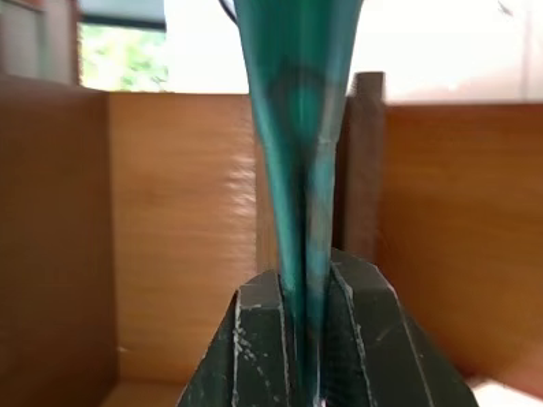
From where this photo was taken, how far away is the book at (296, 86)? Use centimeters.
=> Approximately 7.6 cm
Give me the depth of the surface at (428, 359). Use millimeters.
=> Approximately 67 mm
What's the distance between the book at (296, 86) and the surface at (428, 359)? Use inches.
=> Approximately 1.6 in
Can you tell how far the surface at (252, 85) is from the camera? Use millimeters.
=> Approximately 76 mm
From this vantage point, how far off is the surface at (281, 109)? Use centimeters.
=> Approximately 7.6 cm
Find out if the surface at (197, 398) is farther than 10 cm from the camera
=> No
